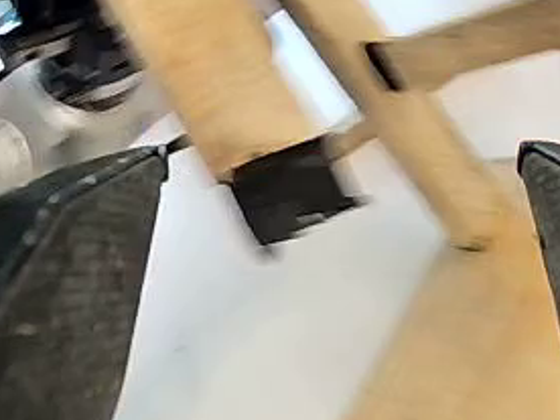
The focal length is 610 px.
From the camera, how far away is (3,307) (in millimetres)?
64

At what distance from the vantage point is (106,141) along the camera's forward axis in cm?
34.1

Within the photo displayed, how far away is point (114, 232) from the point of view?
0.087 metres

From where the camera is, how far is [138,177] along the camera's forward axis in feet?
0.310

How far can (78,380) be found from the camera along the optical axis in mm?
78

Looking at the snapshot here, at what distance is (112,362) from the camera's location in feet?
0.287

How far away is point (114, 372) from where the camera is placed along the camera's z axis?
8.9 cm
